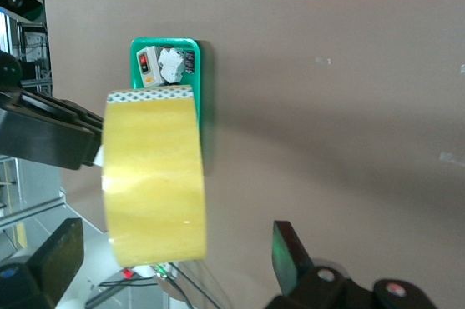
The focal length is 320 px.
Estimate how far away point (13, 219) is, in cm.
130.3
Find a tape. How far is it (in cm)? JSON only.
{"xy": [153, 179], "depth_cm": 17.7}
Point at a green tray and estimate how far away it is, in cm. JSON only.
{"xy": [136, 82], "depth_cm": 91.8}
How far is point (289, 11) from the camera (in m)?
0.61
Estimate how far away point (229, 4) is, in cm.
69.5
